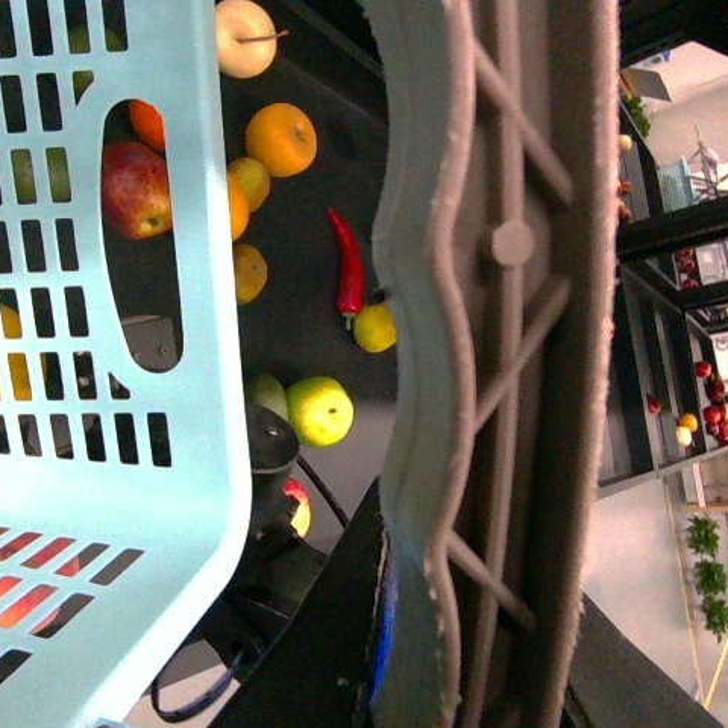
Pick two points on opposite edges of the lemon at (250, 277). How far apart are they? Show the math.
Real size ~ 5.6 cm
Endpoints: (249, 244), (252, 300)
Apparent size = sqrt((252 - 249)**2 + (300 - 244)**2) = 56 px
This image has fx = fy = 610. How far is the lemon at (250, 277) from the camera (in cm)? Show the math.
Depth = focal length * real size / apparent size = 610 * 5.6 / 56 = 61.0 cm
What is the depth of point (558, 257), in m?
0.066
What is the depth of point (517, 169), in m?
0.064
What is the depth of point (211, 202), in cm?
21.8
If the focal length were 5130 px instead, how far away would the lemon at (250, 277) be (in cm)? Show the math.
Depth = focal length * real size / apparent size = 5130 * 5.6 / 56 = 513.0 cm
